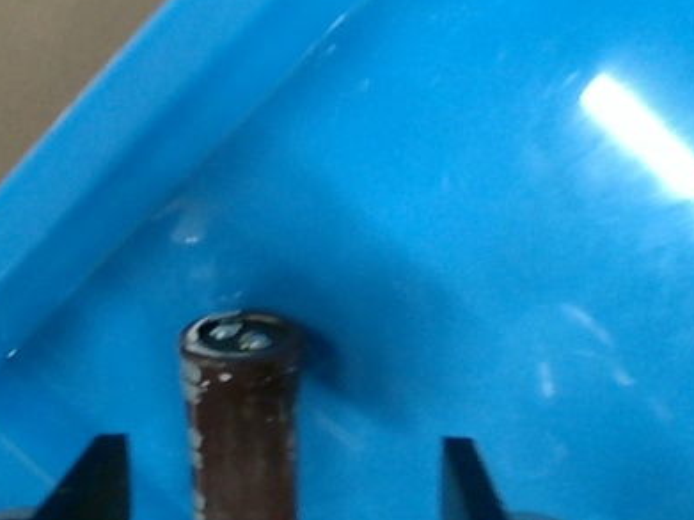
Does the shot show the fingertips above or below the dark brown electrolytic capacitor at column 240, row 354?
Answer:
below
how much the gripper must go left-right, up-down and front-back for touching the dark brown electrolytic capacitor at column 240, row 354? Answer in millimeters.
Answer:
left: 8 mm; up: 36 mm; back: 13 mm
